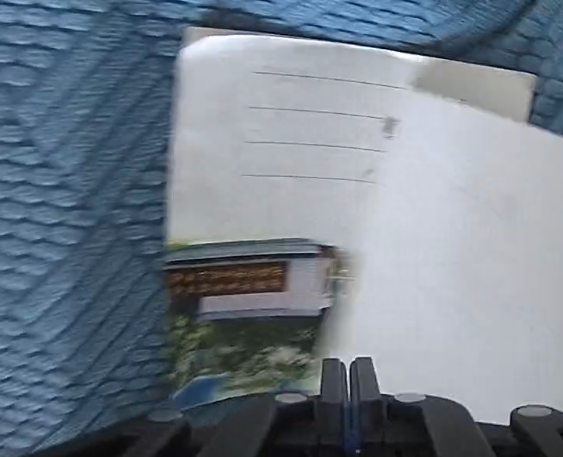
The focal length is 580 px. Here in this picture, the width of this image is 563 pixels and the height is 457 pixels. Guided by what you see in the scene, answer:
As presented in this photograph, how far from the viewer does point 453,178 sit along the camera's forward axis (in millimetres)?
212

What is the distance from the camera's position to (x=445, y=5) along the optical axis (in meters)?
0.190

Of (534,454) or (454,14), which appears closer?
(534,454)

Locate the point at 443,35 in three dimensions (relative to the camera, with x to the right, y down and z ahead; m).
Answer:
(0.059, -0.073, 0.199)

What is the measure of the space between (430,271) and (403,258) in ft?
0.042

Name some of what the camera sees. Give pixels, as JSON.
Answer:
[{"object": "page", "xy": [533, 260]}]

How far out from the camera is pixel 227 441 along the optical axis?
79 mm

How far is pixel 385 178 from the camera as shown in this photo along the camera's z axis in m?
0.223

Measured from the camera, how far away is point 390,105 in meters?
0.209

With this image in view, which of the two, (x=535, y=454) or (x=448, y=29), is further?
(x=448, y=29)

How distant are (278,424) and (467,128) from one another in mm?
153

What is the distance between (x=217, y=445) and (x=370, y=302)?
0.171 meters

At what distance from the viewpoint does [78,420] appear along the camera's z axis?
0.696ft

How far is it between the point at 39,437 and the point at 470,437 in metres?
0.192

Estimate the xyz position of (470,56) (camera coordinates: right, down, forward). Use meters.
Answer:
(0.072, -0.068, 0.205)

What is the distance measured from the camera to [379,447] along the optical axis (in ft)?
0.289

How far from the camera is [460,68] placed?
8.06 inches
